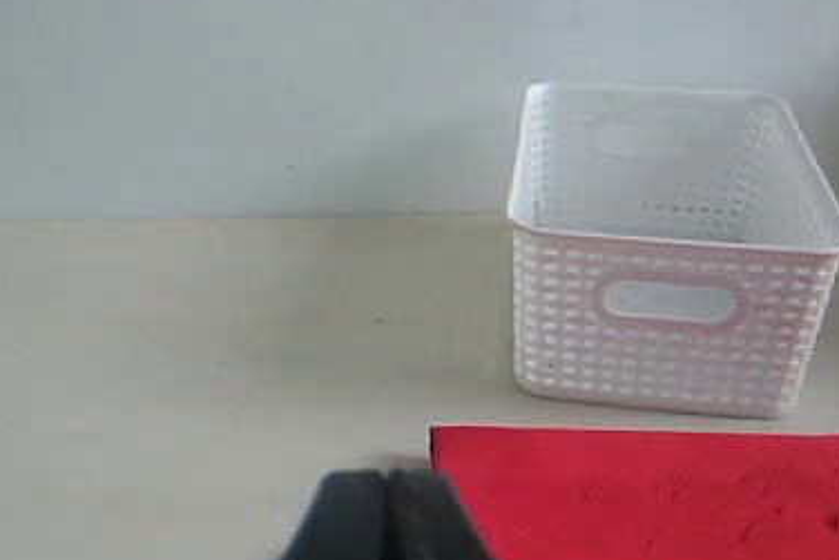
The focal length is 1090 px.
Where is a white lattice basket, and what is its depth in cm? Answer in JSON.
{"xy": [634, 253], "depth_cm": 47.3}
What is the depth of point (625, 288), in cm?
48.2
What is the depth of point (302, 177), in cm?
69.5
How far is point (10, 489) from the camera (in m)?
0.466
